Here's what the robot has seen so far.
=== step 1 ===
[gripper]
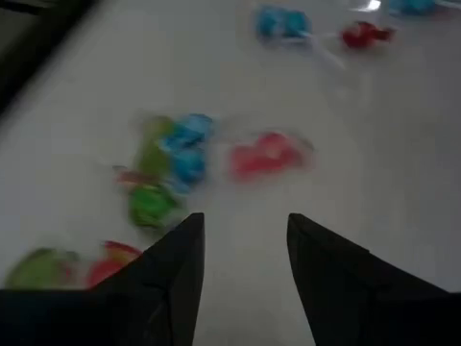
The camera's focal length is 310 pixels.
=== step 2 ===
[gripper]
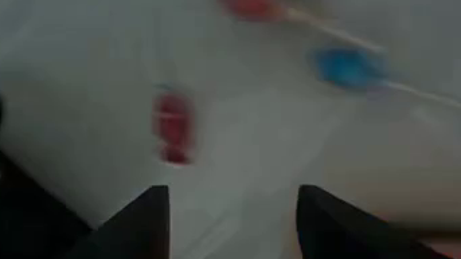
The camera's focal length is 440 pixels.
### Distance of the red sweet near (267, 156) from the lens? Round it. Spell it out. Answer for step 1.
twenty centimetres

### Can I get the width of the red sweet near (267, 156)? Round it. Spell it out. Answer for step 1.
three centimetres

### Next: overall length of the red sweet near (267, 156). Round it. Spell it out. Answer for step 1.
five centimetres

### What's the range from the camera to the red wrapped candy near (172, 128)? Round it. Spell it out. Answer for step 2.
twenty-seven centimetres

